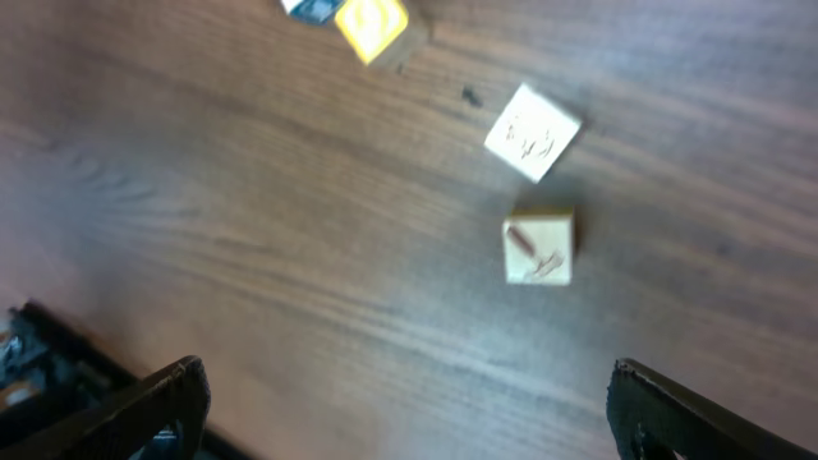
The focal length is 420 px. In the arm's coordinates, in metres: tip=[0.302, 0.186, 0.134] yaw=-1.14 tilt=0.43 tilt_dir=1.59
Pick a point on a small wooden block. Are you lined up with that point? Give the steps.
Small wooden block: pixel (381, 24)
Where the gripper would land: (498, 246)
Offset right in the picture ≈ -0.061 m
Offset up in the picture ≈ 0.100 m
Picture right, in the arm's axes = (cos(yaw), sin(yaw)) = (cos(-1.14), sin(-1.14)) = (0.418, -0.909)
Picture up, in the arm's axes = (-sin(yaw), cos(yaw)) = (0.909, 0.418)
Move = offset right × picture right + offset up × picture up = -0.061 × (0.418, -0.909) + 0.100 × (0.909, 0.418) = (0.065, 0.097) m
New position = tip + move = (0.302, 0.186) + (0.065, 0.097) = (0.367, 0.283) m
Length of the move = √(0.065² + 0.097²) = 0.117 m
Lined up (within 0.02 m)? 0.117 ≥ 0.02, so no
